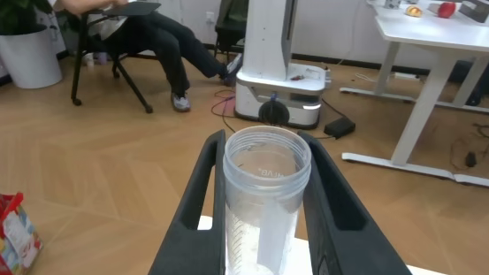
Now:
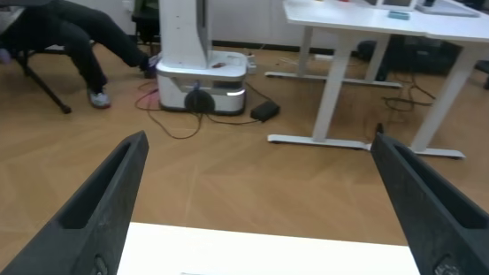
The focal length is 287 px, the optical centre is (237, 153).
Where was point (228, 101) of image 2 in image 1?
[303, 114]
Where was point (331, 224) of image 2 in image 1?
[411, 256]
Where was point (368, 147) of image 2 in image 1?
[456, 177]
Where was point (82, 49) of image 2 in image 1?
[172, 56]
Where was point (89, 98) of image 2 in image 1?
[172, 101]
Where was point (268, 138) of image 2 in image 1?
[342, 156]
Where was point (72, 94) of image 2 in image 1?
[151, 95]
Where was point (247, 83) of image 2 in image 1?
[322, 98]
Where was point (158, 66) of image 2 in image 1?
[238, 75]
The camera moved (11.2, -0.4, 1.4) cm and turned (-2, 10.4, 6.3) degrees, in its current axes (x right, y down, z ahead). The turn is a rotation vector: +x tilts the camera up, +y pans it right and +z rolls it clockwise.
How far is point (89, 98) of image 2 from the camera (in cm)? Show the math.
In image 1: (172, 101)
Lens distortion: small
Corrected for the turn = (172, 101) rotated by (2, -10.4, -6.3) degrees = (107, 98)
Shift in x = 107 - 89 = 18 px
Pixels from centre = 107 - 237 = -130 px
Depth = (focal length × move right - pixels from centre × move ahead) / shift = (287 × 11.2 - (-130) × 1.4) / 18 = (3214.4 - (-182)) / 18 = 3396.4 / 18 = 188.7 cm
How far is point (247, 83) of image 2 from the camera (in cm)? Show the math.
In image 1: (322, 98)
Lens distortion: small
Corrected for the turn = (322, 98) rotated by (2, -10.4, -6.3) degrees = (261, 84)
Shift in x = 261 - 247 = 14 px
Pixels from centre = 261 - 237 = 24 px
Depth = (focal length × move right - pixels from centre × move ahead) / shift = (287 × 11.2 - 24 × 1.4) / 14 = (3214.4 - 33.6) / 14 = 3180.8 / 14 = 227.2 cm
